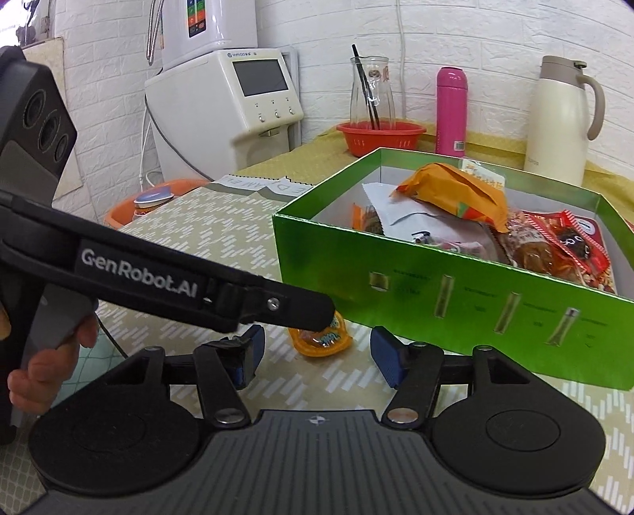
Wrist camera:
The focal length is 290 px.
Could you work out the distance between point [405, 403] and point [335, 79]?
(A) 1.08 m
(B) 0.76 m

(B) 0.76 m

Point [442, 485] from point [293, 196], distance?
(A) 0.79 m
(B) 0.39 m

(B) 0.39 m

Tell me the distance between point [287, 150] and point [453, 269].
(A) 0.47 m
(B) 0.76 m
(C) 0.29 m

(B) 0.76 m

